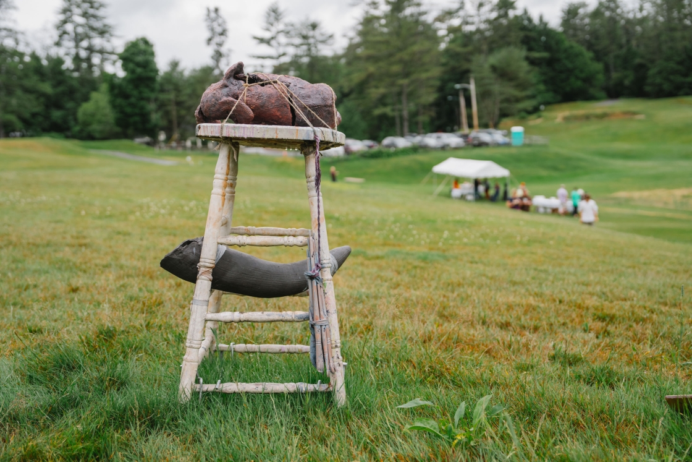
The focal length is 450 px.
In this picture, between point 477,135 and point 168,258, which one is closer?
point 168,258

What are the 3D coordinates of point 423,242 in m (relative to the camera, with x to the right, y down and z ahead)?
(1.64, 0.25, 9.61)

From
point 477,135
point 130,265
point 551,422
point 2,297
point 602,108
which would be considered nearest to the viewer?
point 551,422

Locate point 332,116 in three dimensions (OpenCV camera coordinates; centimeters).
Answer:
(-8, -65, 258)

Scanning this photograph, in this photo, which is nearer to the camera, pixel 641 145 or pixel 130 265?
pixel 130 265

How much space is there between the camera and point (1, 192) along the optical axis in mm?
14344

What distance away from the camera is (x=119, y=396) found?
223cm

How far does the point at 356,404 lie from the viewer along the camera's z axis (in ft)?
7.54

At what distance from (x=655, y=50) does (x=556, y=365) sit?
98.7m

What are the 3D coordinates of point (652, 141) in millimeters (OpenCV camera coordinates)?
(35470, -10308, 52562)

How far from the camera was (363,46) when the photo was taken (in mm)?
65312

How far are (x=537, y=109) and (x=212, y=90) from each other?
281 ft

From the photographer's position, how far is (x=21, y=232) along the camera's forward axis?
800 centimetres

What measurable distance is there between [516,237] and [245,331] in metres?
9.02

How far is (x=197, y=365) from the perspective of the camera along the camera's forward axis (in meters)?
2.36

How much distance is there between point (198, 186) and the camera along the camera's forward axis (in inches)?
795

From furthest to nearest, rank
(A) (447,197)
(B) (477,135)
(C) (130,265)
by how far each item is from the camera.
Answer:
(B) (477,135) > (A) (447,197) > (C) (130,265)

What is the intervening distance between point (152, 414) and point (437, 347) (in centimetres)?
188

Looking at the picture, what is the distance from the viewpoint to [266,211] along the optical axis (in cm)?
1325

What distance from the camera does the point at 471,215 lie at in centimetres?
1588

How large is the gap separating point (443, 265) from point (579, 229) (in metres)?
9.74

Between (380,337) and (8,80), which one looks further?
(8,80)

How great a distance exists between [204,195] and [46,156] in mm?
24467
